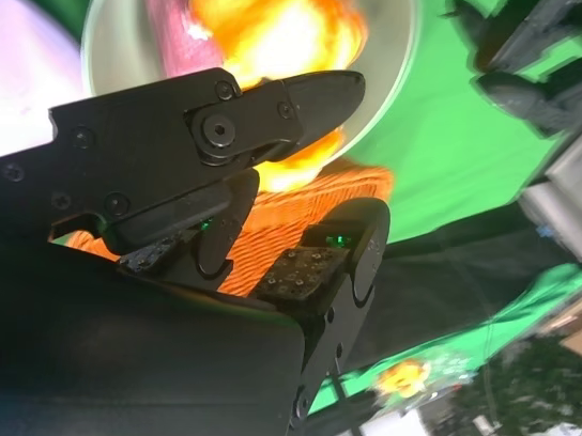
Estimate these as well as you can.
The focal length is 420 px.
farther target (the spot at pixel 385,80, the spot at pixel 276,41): The spot at pixel 385,80.
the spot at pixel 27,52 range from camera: 10.6 inches.
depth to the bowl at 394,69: 11.4 inches.
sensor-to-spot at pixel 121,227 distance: 2.9 inches.
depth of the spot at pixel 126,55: 10.5 inches.
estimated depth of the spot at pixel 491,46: 8.8 inches.
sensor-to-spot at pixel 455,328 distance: 40.6 inches.
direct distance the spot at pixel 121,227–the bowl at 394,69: 10.3 inches.
